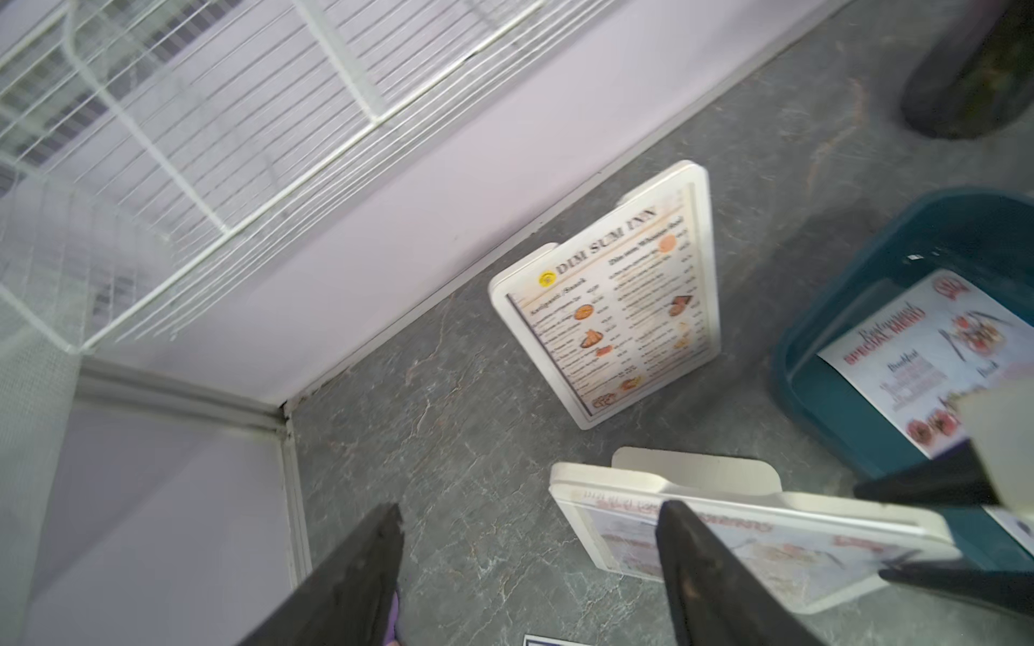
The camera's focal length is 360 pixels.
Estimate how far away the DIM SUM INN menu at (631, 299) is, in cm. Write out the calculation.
Actual span: about 16.8 cm
Edges: (533, 360), (712, 250)
Span in pixels = sqrt((712 - 533)^2 + (360 - 250)^2) = 210 px
Depth = focal length * actual span / span in pixels = 360 * 16.8 / 210 = 28.8 cm
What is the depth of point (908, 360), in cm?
32.8
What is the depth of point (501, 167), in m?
0.477
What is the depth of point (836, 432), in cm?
32.7
